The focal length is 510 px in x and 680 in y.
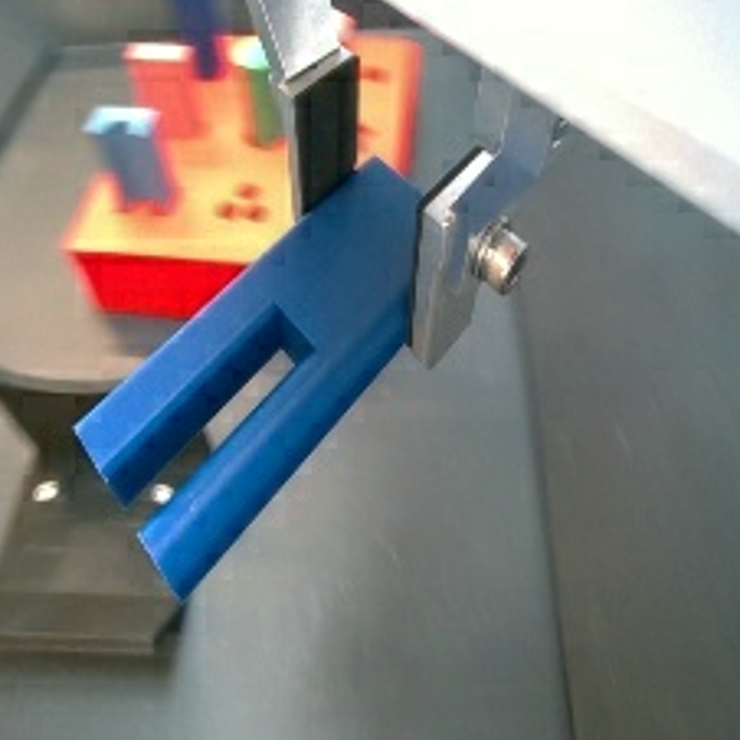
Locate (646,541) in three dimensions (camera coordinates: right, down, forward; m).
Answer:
(0.132, 0.062, 0.247)

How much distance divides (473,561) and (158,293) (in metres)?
0.259

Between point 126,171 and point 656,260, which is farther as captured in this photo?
point 126,171

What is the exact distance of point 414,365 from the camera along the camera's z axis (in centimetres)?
35.9

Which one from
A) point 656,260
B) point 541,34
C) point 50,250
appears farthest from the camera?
point 50,250

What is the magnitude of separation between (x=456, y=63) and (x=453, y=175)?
484mm

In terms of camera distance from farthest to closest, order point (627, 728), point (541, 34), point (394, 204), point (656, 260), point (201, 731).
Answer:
1. point (656, 260)
2. point (201, 731)
3. point (627, 728)
4. point (394, 204)
5. point (541, 34)

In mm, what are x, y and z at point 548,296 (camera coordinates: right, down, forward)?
(121, -38, 351)

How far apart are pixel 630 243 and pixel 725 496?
0.129 metres

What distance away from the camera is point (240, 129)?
412 mm

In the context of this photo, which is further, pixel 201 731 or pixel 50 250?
pixel 50 250

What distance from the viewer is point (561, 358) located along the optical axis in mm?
324

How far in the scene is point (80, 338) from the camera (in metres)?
0.380

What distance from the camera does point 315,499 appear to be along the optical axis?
1.029ft

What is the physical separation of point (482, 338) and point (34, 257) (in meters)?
0.376

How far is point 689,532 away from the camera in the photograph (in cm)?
23.3

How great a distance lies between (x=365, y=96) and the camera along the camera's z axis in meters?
0.427

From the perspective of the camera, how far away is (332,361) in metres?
0.122

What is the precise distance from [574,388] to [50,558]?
32.0cm

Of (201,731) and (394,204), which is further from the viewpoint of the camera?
(201,731)

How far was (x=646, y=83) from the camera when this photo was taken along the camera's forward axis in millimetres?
58

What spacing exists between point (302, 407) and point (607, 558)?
0.679 ft

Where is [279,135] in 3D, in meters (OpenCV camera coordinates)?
(-0.070, -0.137, 0.395)
